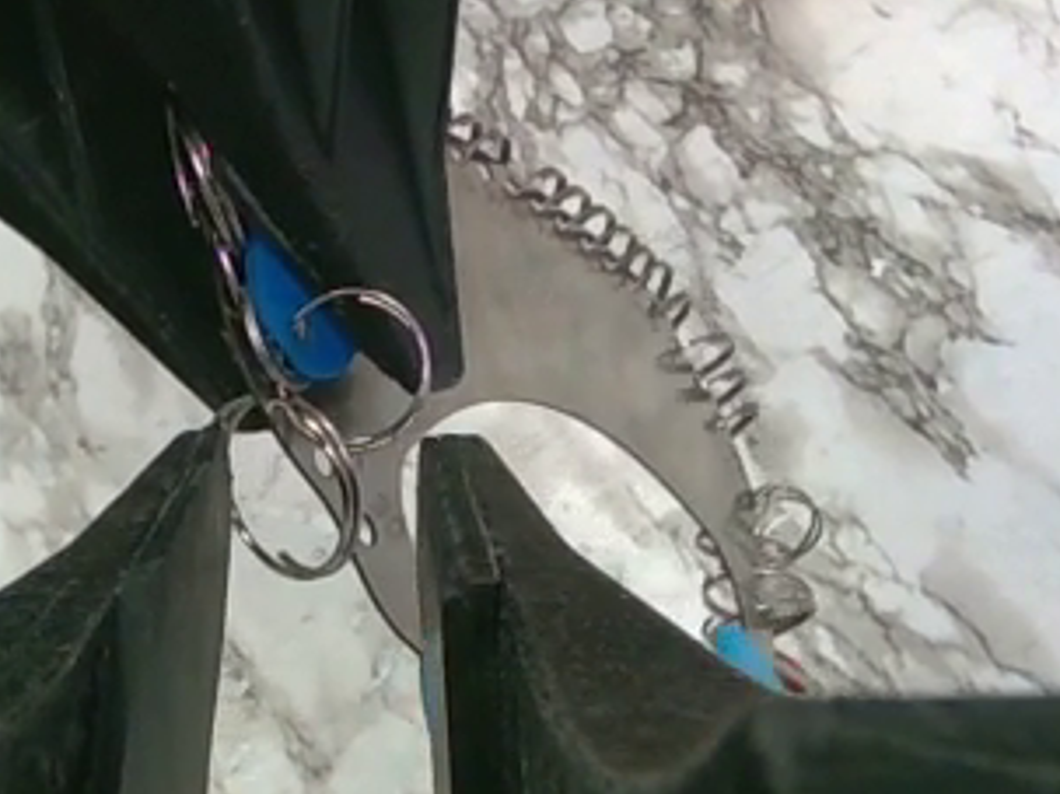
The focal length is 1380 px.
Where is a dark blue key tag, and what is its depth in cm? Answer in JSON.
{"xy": [316, 348], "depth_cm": 16.5}
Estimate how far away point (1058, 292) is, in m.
0.53
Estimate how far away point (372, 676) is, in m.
0.52
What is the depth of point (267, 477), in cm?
56.7
